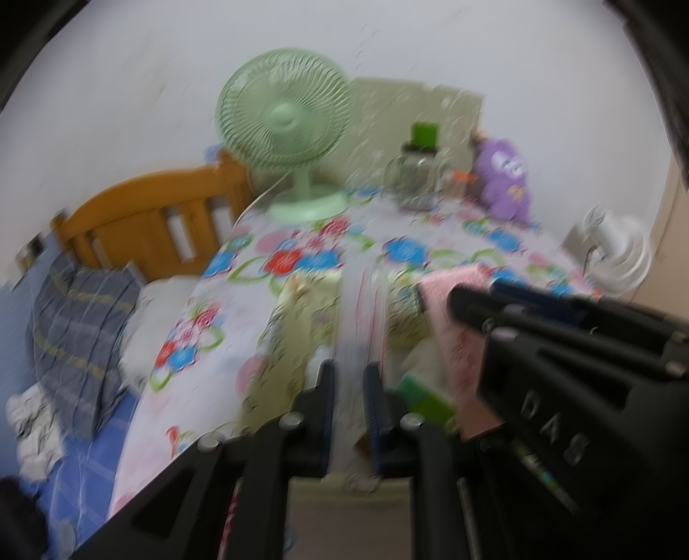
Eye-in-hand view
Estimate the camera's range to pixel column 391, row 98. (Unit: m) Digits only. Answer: 0.462
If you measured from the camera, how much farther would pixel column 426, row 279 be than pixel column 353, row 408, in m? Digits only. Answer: 0.025
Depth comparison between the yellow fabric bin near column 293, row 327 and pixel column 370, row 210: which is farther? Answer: pixel column 370, row 210
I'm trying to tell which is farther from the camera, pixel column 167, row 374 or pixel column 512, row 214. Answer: pixel column 512, row 214
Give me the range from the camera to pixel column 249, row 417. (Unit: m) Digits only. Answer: 0.123
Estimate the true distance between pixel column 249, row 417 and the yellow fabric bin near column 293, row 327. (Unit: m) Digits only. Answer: 0.083
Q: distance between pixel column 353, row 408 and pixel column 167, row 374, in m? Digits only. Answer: 0.237
